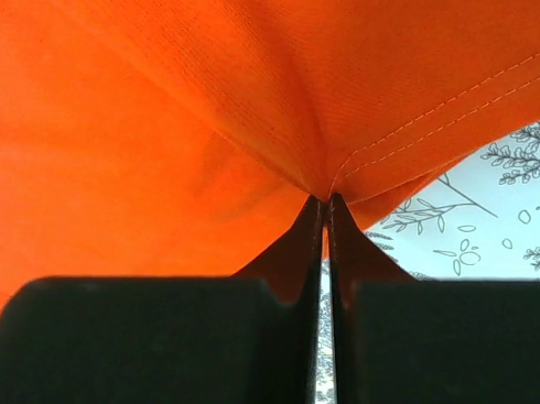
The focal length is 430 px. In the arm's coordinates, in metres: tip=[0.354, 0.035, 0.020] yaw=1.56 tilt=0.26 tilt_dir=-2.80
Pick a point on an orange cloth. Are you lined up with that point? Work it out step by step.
Orange cloth: pixel (211, 52)
Going straight down, the gripper lands at: (327, 188)
Gap right in the image ≈ -0.031 m
Gap up in the image ≈ 0.055 m
Image right, in the arm's axes = (cos(yaw), sin(yaw)) = (cos(1.56), sin(1.56)) = (0.011, 1.000)
Image up, in the arm's axes = (-sin(yaw), cos(yaw)) = (-1.000, 0.011)
Move = gap right · image right + gap up · image up = -0.031 · (0.011, 1.000) + 0.055 · (-1.000, 0.011) = (-0.055, -0.030) m
Target = tip + move = (0.354, 0.035) + (-0.055, -0.030) = (0.299, 0.005) m
Length of the move = √((-0.055)² + (-0.030)²) = 0.063 m
Lined up (within 0.02 m)? 0.063 ≥ 0.02, so no
